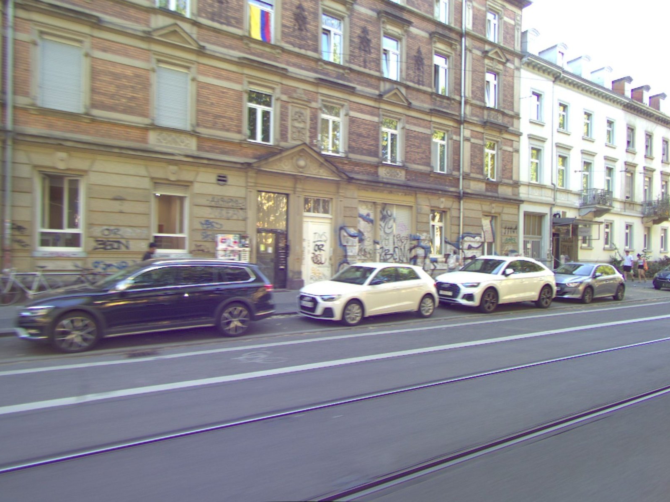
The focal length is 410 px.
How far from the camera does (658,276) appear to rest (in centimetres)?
2184

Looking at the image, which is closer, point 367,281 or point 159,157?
point 367,281

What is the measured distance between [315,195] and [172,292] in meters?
10.2

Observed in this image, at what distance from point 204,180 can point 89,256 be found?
4.32 m

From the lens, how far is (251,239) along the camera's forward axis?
15.1m

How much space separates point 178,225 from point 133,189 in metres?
2.81

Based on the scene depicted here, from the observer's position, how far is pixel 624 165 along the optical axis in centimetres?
3128

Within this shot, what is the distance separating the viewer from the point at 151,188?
44.0 feet

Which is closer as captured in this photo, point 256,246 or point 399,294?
point 399,294

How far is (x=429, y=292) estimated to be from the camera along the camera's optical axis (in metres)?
11.5

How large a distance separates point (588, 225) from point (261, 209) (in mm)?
22813

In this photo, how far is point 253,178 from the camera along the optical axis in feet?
49.7

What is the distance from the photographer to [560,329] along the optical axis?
29.5 ft

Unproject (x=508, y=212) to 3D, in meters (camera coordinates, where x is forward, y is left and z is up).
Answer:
(23.32, -9.58, 2.04)

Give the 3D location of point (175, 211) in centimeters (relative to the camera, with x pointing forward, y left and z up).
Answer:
(1439, 566, 133)

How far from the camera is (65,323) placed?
661cm

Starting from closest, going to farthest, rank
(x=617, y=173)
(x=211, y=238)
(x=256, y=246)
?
1. (x=211, y=238)
2. (x=256, y=246)
3. (x=617, y=173)

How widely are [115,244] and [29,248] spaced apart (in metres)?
2.24

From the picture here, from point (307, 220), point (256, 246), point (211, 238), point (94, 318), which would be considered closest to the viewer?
point (94, 318)

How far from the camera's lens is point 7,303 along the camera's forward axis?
10.4 metres

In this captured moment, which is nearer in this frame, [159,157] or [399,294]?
[399,294]

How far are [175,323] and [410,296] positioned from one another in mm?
5988

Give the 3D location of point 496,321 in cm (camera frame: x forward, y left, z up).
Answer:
(1023, -392, -165)
